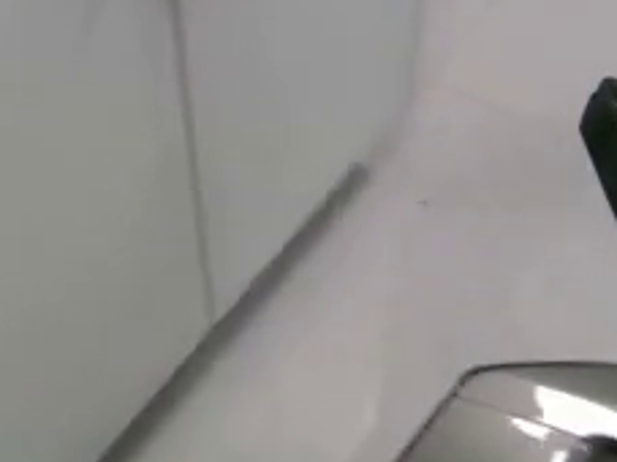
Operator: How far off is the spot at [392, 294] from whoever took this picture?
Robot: approximately 105.6 centimeters
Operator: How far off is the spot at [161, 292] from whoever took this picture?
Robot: approximately 74.0 centimeters
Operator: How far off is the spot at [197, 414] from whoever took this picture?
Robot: approximately 93.9 centimeters
